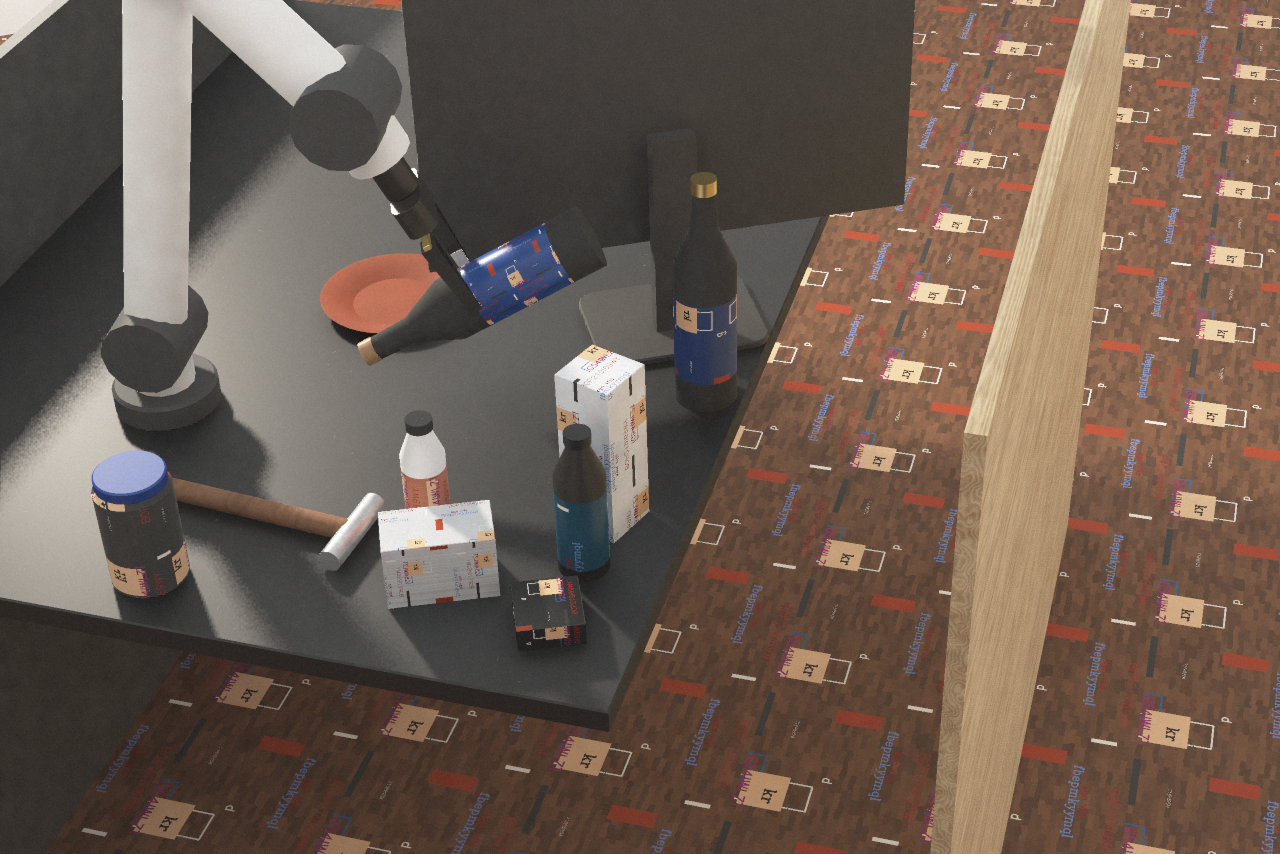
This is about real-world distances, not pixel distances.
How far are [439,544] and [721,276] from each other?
0.475 metres

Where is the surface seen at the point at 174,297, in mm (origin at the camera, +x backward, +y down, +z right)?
(-2450, -152, -545)

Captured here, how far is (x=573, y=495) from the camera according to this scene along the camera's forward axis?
7.244 ft

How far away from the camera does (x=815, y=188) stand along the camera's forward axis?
102.78 inches

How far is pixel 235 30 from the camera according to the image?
2.191 m

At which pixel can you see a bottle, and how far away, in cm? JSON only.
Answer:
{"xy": [423, 463], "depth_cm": 227.1}

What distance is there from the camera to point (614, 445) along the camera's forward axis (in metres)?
2.257

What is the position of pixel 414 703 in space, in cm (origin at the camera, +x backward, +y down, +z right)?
(-338.3, 44.7, -36.5)

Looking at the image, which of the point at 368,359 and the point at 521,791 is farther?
the point at 521,791

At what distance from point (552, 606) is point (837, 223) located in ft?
8.172

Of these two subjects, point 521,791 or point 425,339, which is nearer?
point 425,339

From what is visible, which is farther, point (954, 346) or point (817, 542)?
point (954, 346)

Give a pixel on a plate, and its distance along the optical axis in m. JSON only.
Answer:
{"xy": [376, 291], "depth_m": 2.757}

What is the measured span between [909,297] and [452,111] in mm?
2030

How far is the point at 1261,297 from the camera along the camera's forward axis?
4273 mm

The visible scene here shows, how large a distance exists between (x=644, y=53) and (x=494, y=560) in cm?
63.9

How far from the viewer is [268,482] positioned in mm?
2437

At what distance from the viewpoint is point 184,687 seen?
3.429 meters

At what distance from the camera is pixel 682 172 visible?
252.3 cm
